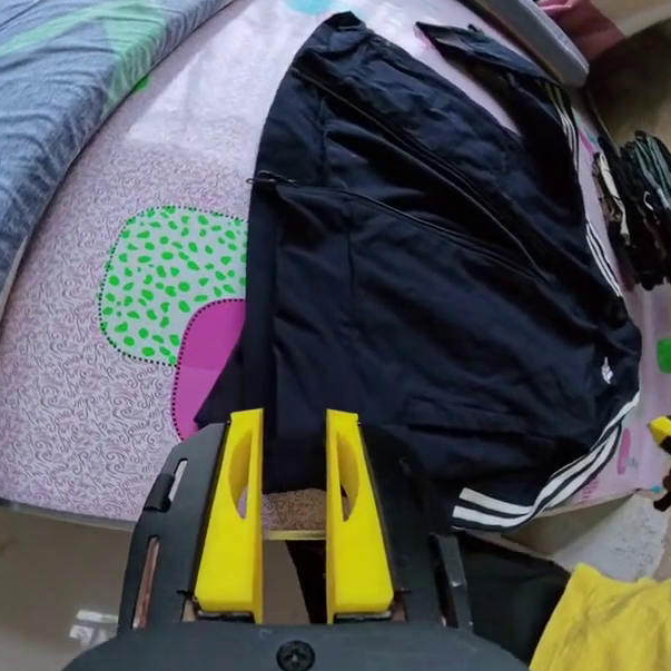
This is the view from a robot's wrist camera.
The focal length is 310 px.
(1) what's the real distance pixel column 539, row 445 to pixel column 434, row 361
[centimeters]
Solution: About 19.9 cm.
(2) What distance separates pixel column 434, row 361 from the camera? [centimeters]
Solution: About 30.2 cm.
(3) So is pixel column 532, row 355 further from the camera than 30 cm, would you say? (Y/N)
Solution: Y.
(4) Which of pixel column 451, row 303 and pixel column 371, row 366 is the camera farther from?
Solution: Pixel column 451, row 303.
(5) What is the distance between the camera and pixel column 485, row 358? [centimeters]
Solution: About 33.0 cm.
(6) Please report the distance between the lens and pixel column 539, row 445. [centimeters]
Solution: About 33.8 cm.
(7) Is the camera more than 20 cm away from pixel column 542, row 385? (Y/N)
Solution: Y.
